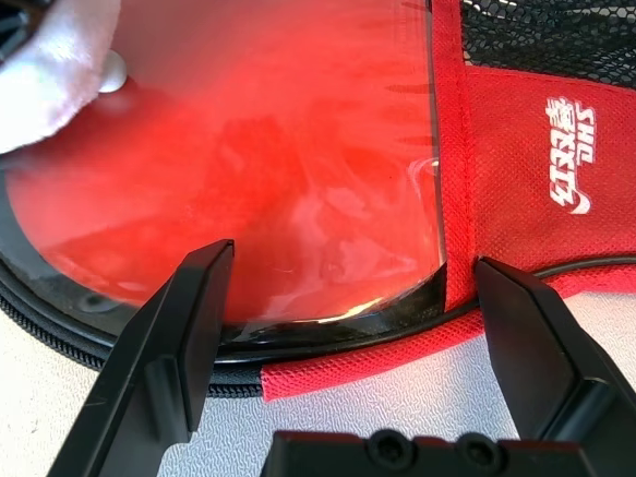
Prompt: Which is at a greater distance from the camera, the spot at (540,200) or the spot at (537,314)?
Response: the spot at (540,200)

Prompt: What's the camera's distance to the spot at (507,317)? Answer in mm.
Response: 106mm

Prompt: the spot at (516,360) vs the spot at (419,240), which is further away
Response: the spot at (419,240)

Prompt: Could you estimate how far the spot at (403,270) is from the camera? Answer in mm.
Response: 140mm

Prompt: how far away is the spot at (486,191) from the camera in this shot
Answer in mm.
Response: 144mm

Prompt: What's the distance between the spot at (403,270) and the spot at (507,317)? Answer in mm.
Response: 40mm

